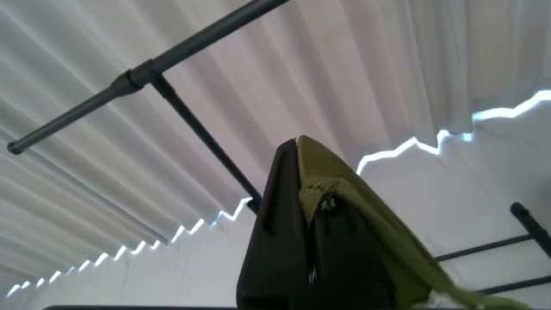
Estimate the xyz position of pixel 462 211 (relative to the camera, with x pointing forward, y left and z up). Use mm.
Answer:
(1176, -796, -232)

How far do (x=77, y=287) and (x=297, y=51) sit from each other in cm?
229.5

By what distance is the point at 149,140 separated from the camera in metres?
1.39

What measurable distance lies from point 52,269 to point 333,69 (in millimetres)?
2561

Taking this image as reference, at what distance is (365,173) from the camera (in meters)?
1.52

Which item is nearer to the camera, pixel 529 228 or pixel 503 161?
pixel 529 228

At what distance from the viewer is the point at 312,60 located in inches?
46.15

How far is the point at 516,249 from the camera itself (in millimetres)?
1006

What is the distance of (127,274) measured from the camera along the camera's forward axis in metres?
1.90

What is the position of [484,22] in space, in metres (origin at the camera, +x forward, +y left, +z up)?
(1.073, -0.811, 0.519)

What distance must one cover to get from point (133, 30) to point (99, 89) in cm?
31.1

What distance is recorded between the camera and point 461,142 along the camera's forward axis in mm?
1378

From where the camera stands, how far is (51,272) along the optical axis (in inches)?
87.20

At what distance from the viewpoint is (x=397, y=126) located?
143.1cm

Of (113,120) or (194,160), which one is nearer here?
(113,120)

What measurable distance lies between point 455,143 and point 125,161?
170.2 centimetres

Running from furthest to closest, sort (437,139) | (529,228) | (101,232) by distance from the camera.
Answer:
(101,232), (437,139), (529,228)

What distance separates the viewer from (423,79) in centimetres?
120.8

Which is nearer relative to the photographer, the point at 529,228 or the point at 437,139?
the point at 529,228

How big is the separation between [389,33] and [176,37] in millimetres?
834

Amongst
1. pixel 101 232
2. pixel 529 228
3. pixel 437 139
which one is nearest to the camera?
pixel 529 228

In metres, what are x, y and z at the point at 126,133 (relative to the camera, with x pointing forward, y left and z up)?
(1.363, 0.731, 0.116)

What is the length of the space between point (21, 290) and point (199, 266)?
192.1 centimetres
